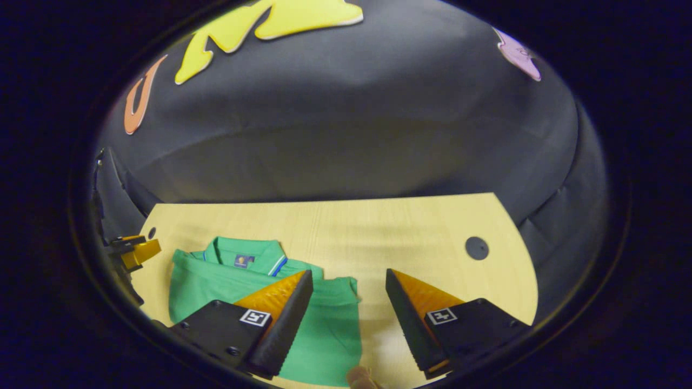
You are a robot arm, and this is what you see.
Which object lies further away from the lens, pixel (246, 227) or pixel (275, 253)?
Answer: I think pixel (246, 227).
Estimate how far from the lens pixel (282, 171) is.
Answer: I'd estimate 302 mm.
So which is further, pixel (406, 203) or pixel (287, 159)?
Answer: I think pixel (406, 203).
Find the depth of pixel (446, 91).
Answer: It's about 176 mm away.
How far back from the lens is pixel (346, 248)?
Answer: I'd say 268 mm.
How far do you reckon pixel (287, 159) is from pixel (446, 91)?
Answer: I get 287 mm.
